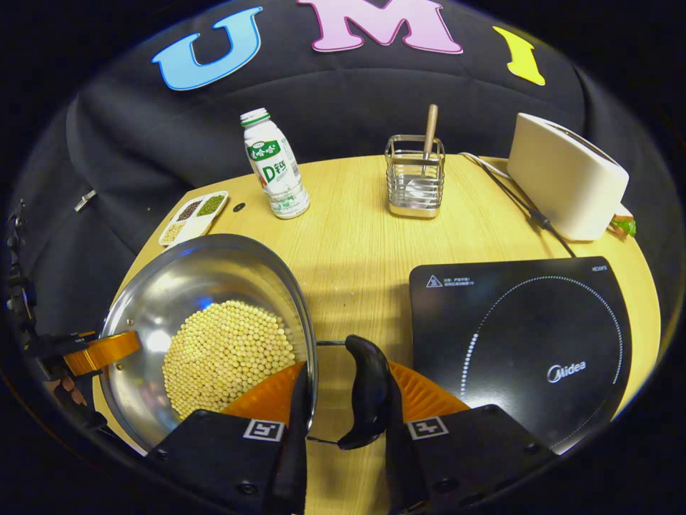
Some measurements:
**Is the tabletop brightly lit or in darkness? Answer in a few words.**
Brightly lit

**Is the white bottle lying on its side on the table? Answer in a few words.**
No, it's upright

**please estimate depth for the surface at <410, 373>
[millimetres]**
Approximately 111 mm

**Between the handle at pixel <368, 391> and the induction cooktop at pixel <527, 343>, which is nearer the lens?**
The handle

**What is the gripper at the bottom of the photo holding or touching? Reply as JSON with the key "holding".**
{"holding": "black handle of a metal pan"}

**How far do you reckon the handle at pixel <368, 391> is from the induction cooktop at pixel <527, 343>? [millimetres]**
Approximately 143 mm

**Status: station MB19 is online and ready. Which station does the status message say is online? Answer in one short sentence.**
The station online is MB19.

